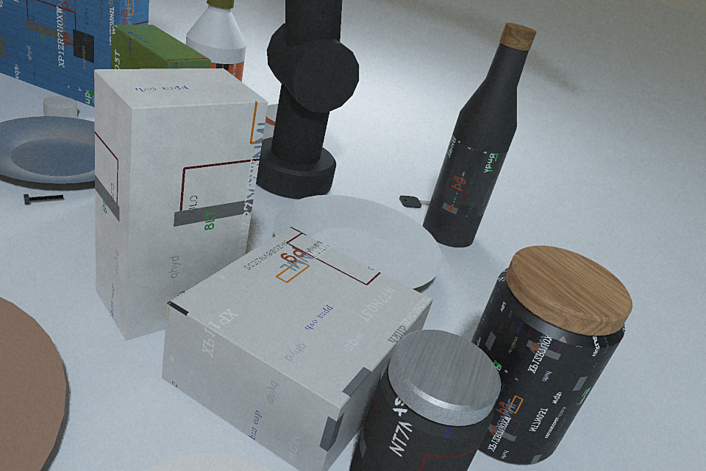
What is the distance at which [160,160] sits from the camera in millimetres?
370

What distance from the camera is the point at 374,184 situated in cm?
74.2

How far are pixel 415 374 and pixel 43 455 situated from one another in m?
0.210

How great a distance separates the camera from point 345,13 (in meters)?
1.572

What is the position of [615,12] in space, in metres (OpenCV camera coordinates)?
(1.348, -1.144, 3.059)

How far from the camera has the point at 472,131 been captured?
1.931 feet

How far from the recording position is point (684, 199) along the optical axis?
3.083ft

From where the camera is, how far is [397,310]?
16.52 inches

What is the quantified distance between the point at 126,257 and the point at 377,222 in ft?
0.988

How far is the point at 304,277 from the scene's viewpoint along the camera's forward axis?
1.409ft

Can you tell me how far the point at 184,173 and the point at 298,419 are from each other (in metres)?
0.171

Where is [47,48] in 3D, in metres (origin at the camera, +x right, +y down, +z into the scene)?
(-0.378, -0.231, 0.735)

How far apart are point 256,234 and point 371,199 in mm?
171

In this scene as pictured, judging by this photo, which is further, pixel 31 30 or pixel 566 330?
pixel 31 30

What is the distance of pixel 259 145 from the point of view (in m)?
0.413

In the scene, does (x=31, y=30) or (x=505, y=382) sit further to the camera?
(x=31, y=30)

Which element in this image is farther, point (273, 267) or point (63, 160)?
point (63, 160)
